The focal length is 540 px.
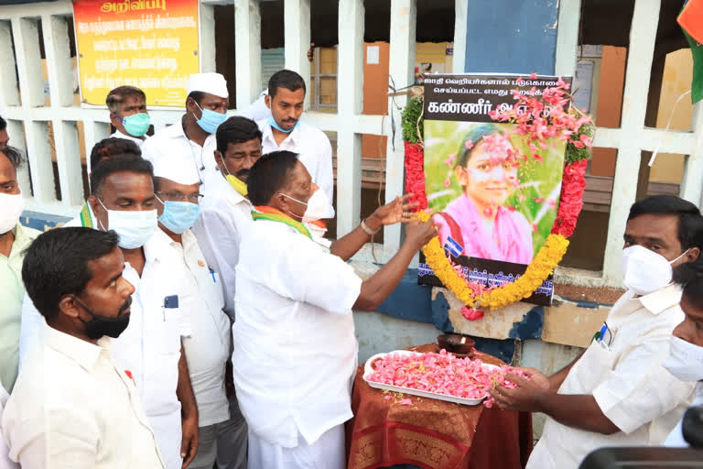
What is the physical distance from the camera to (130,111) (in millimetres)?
4285

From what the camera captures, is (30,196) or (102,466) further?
(30,196)

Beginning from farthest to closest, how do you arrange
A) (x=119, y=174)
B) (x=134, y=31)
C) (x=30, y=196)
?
(x=30, y=196) → (x=134, y=31) → (x=119, y=174)

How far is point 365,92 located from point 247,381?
11.9 m

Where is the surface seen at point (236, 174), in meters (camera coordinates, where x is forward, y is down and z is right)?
(3.25, -0.36, -0.69)

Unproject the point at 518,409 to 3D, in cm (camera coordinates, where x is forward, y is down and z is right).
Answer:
(227, 73, 70)

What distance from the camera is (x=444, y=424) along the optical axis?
253cm

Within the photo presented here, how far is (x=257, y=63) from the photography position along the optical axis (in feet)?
14.2

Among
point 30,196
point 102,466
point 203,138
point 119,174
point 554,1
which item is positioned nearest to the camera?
point 102,466

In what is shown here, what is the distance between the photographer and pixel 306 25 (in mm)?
4031

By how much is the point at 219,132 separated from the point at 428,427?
2.05 m

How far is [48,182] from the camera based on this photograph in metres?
5.52

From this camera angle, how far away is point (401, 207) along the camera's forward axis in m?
2.75

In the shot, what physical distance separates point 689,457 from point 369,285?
188cm

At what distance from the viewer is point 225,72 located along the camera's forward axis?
791cm

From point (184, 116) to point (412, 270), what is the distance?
199 cm

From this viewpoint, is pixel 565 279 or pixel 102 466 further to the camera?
pixel 565 279

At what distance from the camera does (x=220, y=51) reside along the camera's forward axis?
25.0 ft

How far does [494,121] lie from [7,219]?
256cm

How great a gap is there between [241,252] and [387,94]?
1.68 m

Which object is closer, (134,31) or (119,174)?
(119,174)

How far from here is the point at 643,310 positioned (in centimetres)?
192

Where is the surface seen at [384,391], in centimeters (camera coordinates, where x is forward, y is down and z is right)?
(271, 78, 17)
